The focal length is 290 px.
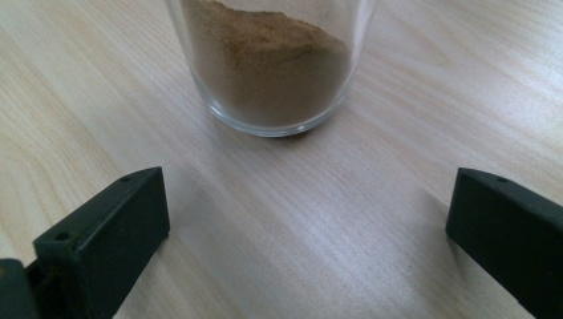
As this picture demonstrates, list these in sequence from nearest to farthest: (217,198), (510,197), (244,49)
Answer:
1. (510,197)
2. (244,49)
3. (217,198)

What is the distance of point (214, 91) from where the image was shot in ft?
0.410

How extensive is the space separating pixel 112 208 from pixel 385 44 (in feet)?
0.567

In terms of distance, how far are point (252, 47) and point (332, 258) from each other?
0.092m

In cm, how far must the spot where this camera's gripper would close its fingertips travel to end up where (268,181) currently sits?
3.4

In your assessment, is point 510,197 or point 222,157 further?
point 222,157

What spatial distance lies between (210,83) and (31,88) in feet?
0.407

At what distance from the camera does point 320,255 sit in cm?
12.7

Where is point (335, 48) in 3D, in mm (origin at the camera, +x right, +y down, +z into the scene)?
(20, -41, 106)

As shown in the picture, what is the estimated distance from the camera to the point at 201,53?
10.7cm

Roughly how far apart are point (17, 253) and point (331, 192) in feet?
0.474

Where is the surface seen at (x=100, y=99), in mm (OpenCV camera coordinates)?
(-103, -34, 164)

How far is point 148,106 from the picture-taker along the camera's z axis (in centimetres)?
16.1

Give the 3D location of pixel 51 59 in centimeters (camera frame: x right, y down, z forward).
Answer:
(-14.1, -6.1, 17.6)

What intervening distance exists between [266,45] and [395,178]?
8.9cm

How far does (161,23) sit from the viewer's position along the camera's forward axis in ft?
0.624

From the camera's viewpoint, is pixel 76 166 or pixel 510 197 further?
pixel 76 166

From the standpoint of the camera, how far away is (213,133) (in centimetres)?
15.4

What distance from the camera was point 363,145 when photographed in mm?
149

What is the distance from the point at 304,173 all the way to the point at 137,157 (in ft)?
0.283

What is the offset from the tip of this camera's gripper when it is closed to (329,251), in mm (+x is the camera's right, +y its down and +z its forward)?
(13, 34, 15)

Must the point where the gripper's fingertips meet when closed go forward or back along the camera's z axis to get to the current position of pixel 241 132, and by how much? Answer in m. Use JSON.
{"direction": "forward", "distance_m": 0.042}

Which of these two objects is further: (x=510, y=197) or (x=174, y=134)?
(x=174, y=134)

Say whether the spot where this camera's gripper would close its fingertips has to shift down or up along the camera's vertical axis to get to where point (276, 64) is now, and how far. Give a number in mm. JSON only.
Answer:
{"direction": "up", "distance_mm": 41}

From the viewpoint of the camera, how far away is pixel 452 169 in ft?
0.466

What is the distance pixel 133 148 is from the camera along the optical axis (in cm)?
15.0

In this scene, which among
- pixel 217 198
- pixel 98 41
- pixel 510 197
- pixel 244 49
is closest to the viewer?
pixel 510 197
